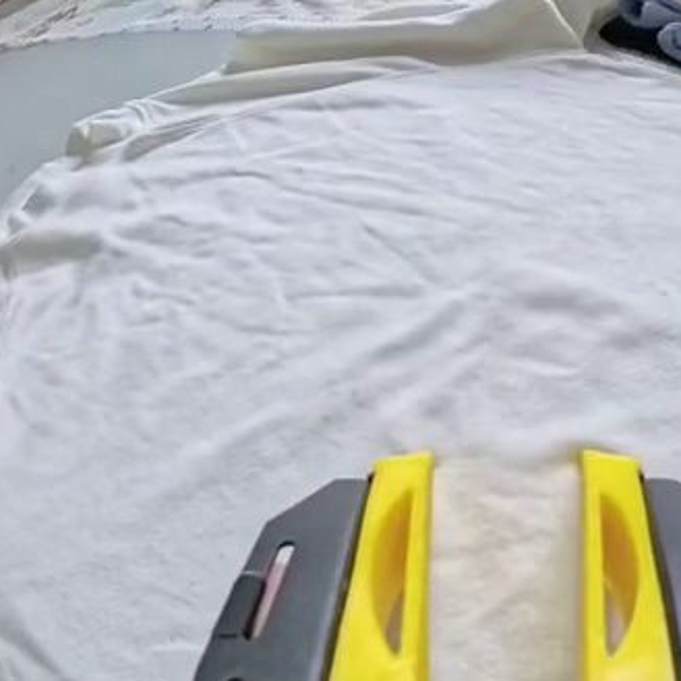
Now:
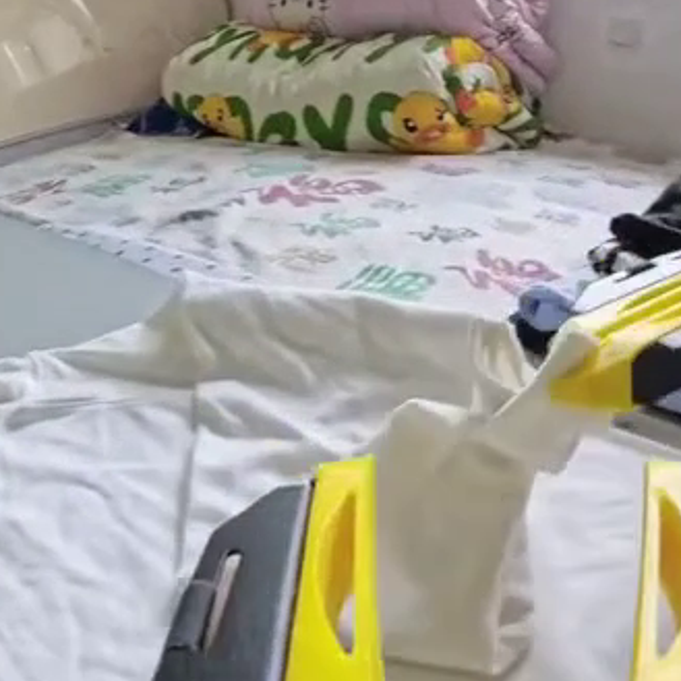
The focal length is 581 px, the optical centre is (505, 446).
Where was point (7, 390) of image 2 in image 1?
[114, 132]
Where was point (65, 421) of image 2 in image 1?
[188, 139]
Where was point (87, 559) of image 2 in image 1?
[267, 222]
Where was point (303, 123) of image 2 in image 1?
out of view
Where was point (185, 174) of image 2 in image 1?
out of view
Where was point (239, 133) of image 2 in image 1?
out of view
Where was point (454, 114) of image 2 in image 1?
out of view
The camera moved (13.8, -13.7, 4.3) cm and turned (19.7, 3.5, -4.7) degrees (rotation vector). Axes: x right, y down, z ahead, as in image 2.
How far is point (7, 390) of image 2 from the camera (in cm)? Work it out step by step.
Match in image 1: (114, 132)
Lens distortion: too large to triangulate
Depth: about 54.3 cm
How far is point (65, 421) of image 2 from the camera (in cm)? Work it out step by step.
Match in image 1: (188, 139)
Lens distortion: too large to triangulate
Depth: about 53.0 cm
